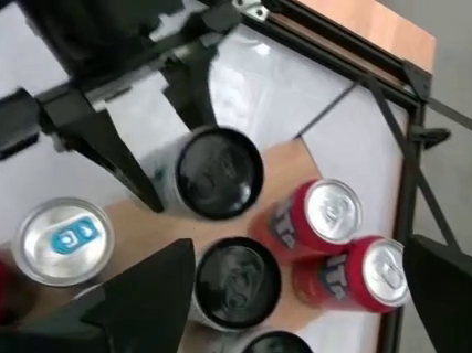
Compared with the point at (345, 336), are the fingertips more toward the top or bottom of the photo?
Top.

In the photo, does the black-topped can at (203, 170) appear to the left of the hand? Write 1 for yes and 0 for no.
1

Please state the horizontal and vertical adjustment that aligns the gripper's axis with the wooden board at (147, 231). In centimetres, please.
12.4 centimetres left, then 9.6 centimetres down.

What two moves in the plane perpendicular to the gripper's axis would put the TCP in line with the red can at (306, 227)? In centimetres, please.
2.3 centimetres right, then 6.5 centimetres down.

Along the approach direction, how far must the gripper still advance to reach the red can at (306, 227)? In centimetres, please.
Approx. 16.1 centimetres.

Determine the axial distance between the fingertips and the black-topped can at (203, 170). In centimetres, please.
Approx. 9.6 centimetres.

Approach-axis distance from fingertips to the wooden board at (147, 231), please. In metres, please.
Approx. 0.220 metres.

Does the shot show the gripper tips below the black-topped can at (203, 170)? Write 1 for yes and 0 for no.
1.

